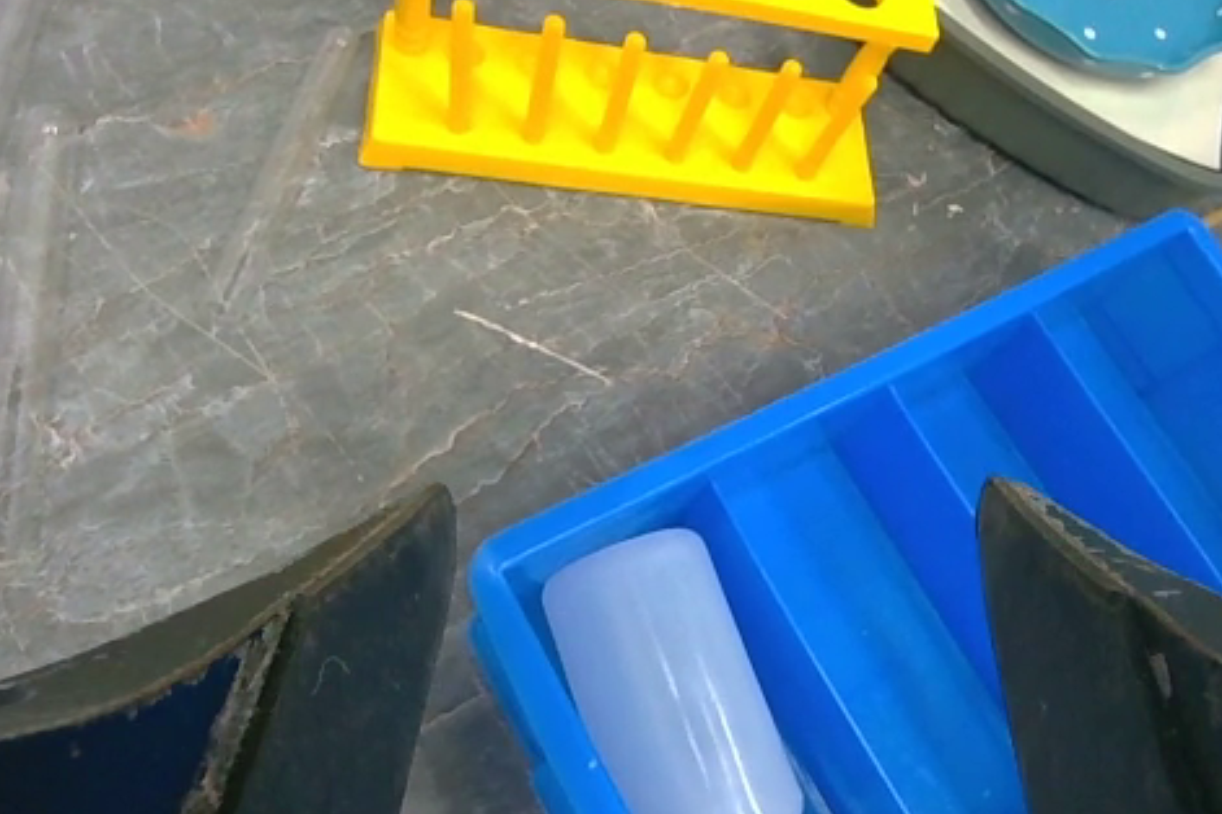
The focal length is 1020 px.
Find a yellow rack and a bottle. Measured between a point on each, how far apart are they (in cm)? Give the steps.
Yellow rack: pixel (470, 99), depth ≈ 44.2 cm
Bottle: pixel (655, 664), depth ≈ 31.8 cm
Offset across the image ≈ 22.9 cm
Depth offset = 44.2 - 31.8 = 12.4 cm
Total distance = √(offset across the image² + depth offset²) = √(22.9² + 12.4²) = 26.0 cm
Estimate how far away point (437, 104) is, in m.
0.436
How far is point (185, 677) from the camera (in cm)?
7.9
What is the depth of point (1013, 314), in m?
0.386
